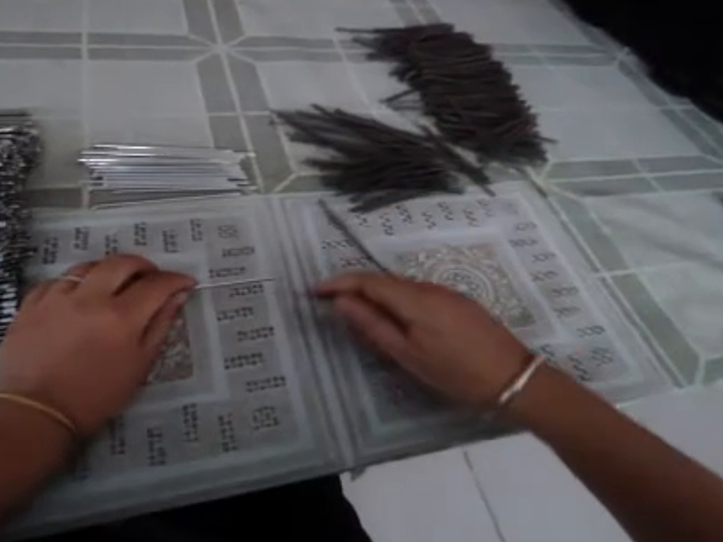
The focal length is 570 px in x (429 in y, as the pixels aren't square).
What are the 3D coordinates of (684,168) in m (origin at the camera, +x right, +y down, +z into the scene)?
(0.349, -0.151, 0.624)

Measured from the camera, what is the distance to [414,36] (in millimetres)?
583

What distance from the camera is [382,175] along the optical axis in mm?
489

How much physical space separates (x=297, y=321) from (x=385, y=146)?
231 mm

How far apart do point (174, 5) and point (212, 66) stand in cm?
13.3

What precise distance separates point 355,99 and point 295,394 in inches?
14.29

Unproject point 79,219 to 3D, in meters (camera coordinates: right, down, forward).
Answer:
(-0.206, -0.050, 0.399)

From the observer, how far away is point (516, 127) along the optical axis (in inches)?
22.18

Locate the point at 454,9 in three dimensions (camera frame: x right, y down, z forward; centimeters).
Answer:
(12.7, -46.3, 69.1)

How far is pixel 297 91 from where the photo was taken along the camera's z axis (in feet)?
1.73

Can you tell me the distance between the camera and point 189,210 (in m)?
0.43

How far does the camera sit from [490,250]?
0.49 m

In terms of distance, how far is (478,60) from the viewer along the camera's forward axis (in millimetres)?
594

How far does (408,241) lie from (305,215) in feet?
0.28

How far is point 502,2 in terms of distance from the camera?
736 millimetres

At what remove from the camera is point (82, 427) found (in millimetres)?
314

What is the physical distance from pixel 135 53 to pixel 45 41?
0.285 ft
